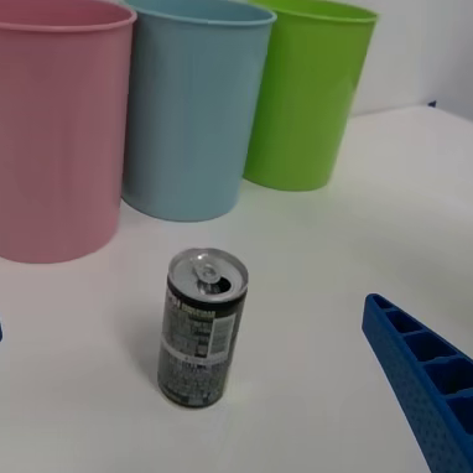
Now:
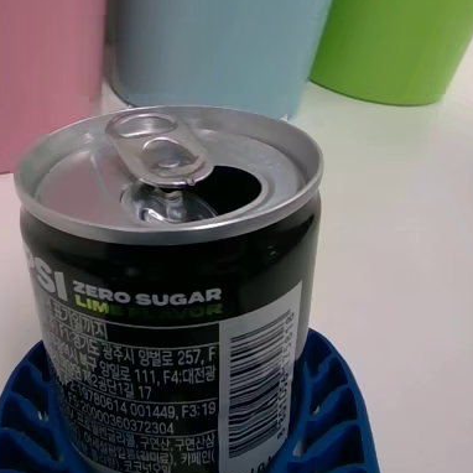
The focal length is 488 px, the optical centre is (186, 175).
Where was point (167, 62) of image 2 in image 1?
[158, 183]
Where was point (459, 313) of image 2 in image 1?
[323, 309]
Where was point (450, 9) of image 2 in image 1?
[320, 133]
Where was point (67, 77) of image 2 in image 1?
[108, 201]
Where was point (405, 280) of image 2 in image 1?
[297, 295]
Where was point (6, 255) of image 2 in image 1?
[91, 301]
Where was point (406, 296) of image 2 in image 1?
[297, 303]
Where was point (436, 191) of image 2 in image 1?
[318, 245]
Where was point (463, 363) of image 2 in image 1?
[321, 331]
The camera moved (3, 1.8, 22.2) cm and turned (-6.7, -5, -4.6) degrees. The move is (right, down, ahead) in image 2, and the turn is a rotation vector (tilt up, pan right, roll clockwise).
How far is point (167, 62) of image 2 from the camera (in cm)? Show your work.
In image 1: (158, 183)
Lens distortion: small
With the camera's turn undone = (158, 183) rotated by (6.7, 5, 4.6) degrees = (202, 125)
Shift in y = 125 - 62 = 63 px
Pixels from centre = 125 - 175 = -50 px
Depth = (focal length * move down - pixels from centre * move ahead) / shift = (488 * 1.8 - (-50) * 22.2) / 63 = (878.4 - (-1110)) / 63 = 1988.4 / 63 = 31.6 cm
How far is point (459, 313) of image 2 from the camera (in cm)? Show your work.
In image 1: (323, 309)
Lens distortion: small
With the camera's turn undone = (323, 309) rotated by (6.7, 5, 4.6) degrees = (357, 264)
Shift in x = 357 - 459 = -102 px
Pixels from centre = 357 - 186 = 171 px
Depth = (focal length * move right - pixels from centre * move ahead) / shift = (488 * 3 - 171 * 22.2) / (-102) = (1464 - 3796.2) / (-102) = -2332.2 / (-102) = 22.9 cm
